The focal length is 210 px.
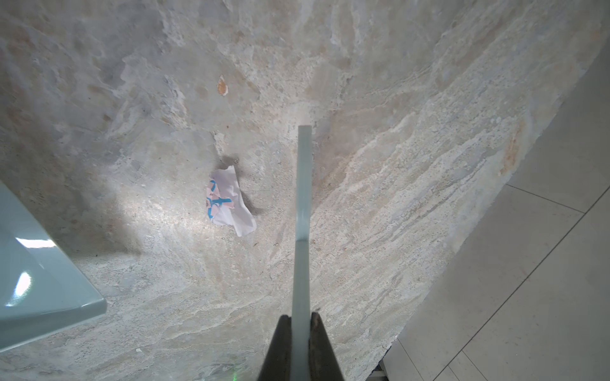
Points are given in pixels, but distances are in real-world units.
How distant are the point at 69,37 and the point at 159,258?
0.557ft

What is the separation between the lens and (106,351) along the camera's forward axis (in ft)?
0.835

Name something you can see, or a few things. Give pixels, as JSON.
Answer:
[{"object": "thin pale blue brush", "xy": [303, 198]}]

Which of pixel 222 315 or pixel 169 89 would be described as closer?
pixel 169 89

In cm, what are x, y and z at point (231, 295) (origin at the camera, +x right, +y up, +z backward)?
(-7.4, -10.0, -25.5)

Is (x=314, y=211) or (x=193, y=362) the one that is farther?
(x=193, y=362)

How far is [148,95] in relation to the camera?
0.157 m

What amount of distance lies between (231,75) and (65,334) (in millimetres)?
308

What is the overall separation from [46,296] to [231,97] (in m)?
0.214

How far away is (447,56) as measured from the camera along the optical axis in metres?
0.186

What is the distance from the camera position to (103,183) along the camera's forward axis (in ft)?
0.579

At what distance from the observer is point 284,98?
0.175m

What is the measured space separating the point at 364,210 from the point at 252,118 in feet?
0.490

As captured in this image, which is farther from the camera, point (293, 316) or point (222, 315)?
point (222, 315)

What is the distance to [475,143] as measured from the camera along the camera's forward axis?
23.0 centimetres

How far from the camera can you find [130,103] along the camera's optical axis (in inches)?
6.18

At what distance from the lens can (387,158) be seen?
0.217 metres

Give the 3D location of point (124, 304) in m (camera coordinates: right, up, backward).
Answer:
(-0.184, -0.098, -0.231)
